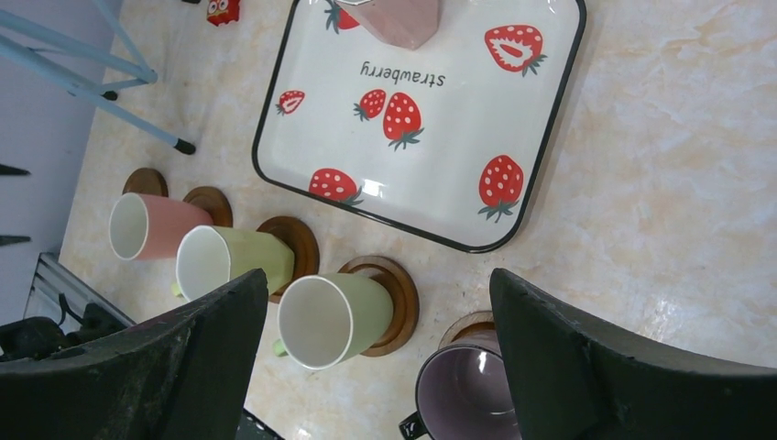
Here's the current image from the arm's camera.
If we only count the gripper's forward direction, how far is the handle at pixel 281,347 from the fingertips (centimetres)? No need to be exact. about 7 centimetres
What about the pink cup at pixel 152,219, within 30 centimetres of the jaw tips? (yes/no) no
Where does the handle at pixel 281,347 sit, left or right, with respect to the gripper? left
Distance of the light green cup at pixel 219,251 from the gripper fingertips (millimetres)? about 327 millimetres
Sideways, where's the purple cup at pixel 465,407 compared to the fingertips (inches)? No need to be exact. 3 inches right
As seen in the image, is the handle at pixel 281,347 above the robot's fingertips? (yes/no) no
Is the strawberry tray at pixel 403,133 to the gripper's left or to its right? right
